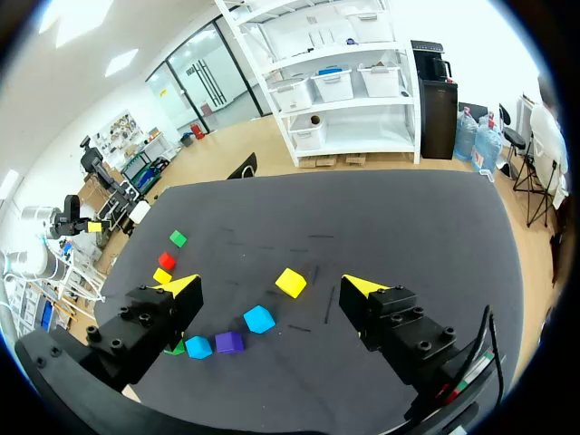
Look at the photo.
| point [258, 73] or point [407, 268] farther away | Point [258, 73] |
| point [213, 101] depth value | 3.59 m |
| distance camera to point [140, 155] | 3.41 m |
